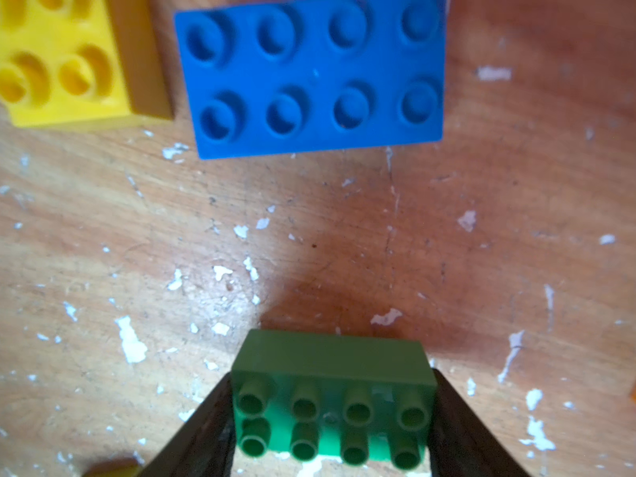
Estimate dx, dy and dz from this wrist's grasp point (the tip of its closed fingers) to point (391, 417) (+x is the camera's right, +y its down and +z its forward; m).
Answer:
(0.016, 0.002, -0.015)

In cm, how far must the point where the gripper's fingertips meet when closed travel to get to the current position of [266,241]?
5.4

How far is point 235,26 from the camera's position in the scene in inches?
2.50

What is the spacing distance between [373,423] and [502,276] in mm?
67

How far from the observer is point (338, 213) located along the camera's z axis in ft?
0.31

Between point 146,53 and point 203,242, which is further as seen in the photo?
point 203,242

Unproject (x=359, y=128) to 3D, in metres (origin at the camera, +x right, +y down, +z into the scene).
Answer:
(0.010, -0.025, 0.065)

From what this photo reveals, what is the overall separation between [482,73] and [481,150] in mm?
22

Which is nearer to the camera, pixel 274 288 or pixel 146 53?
pixel 146 53

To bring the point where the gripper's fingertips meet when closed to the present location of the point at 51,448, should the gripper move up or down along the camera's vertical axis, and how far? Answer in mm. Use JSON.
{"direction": "down", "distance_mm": 41}

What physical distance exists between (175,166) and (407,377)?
0.10m

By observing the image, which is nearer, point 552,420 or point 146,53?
point 146,53

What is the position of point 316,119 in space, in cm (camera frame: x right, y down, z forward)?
(0.0, -2.8, 6.8)

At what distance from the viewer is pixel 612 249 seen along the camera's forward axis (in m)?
0.09

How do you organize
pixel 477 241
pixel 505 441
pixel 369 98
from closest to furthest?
pixel 369 98 → pixel 477 241 → pixel 505 441

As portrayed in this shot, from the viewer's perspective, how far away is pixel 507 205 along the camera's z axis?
0.09 meters

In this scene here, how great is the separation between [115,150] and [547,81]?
143mm

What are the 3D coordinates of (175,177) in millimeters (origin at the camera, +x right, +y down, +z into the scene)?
(-49, -20, 95)

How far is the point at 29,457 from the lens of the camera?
0.14 m

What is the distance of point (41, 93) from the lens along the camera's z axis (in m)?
0.07

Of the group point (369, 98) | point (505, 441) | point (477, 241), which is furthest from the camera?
point (505, 441)

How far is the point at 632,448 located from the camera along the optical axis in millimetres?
111

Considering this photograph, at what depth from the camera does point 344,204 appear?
0.09 meters

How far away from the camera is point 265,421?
8.6cm

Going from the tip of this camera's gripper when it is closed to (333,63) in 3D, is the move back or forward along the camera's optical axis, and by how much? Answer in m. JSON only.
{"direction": "back", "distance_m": 0.032}

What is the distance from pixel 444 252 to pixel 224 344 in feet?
0.30

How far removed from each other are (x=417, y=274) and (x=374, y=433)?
1.98 inches
